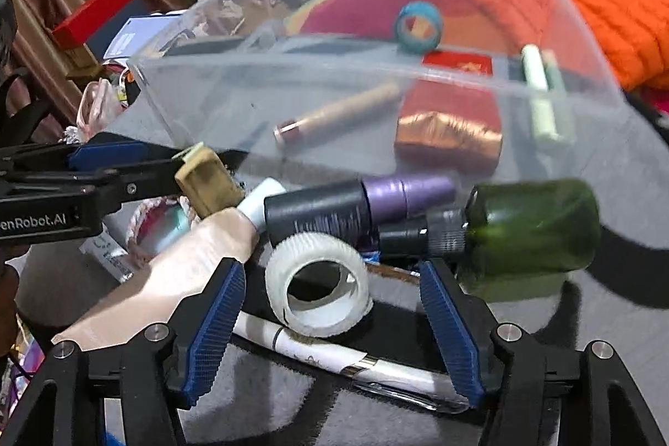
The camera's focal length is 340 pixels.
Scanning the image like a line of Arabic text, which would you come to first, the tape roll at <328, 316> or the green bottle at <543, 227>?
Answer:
the green bottle
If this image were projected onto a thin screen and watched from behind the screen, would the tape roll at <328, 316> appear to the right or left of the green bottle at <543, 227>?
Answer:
right
